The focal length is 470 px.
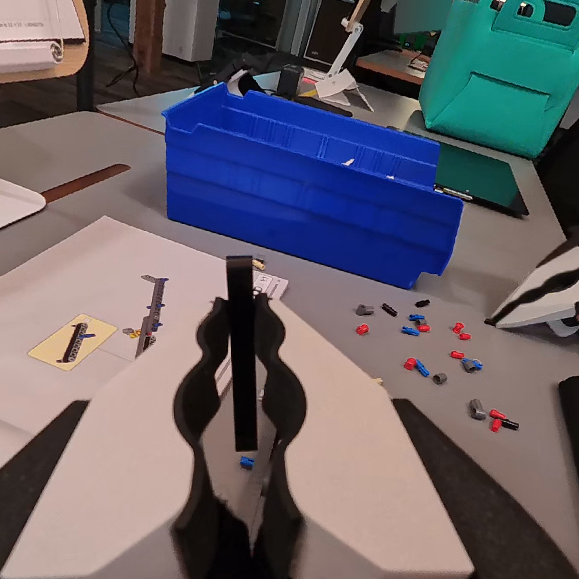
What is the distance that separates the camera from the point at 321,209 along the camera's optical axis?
1.518 feet

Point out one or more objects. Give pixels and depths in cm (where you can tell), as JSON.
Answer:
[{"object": "teal bag", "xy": [504, 73], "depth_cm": 120.2}, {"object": "thin black beam", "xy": [243, 362], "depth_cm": 14.6}, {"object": "grey table", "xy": [474, 440]}, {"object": "blue bin", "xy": [305, 187], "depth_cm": 45.5}, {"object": "small blue pin", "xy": [246, 462]}, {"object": "open instruction booklet", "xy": [28, 326], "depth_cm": 29.9}]

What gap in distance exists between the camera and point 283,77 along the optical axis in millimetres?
1233

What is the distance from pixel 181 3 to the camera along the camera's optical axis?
194.16 inches

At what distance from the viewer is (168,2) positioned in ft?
16.26

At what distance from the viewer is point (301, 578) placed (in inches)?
2.65

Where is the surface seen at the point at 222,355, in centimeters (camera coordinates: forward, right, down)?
(11.8, -1.8, 1.8)

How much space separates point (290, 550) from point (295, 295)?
0.37 meters

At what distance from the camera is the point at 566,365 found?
1.470 ft

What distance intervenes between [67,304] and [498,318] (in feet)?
1.29

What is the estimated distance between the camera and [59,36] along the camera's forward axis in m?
0.40

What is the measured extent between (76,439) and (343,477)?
49 mm

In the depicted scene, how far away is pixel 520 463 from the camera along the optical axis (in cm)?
31.8

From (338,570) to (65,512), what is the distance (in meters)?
0.04

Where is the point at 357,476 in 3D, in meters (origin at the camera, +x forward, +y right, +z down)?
(0.076, 0.011, 0.032)
